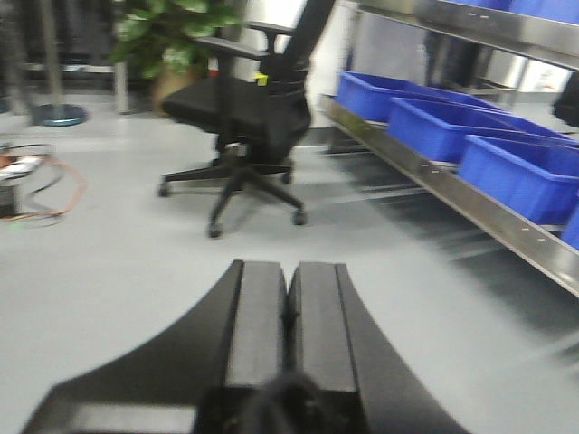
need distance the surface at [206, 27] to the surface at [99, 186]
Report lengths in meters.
1.09
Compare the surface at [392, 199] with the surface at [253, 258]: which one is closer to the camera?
surface at [253, 258]
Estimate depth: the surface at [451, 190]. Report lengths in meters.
1.66
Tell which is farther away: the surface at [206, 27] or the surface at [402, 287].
surface at [206, 27]
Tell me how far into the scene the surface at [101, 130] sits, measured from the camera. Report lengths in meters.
2.45
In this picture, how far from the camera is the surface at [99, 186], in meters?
1.86
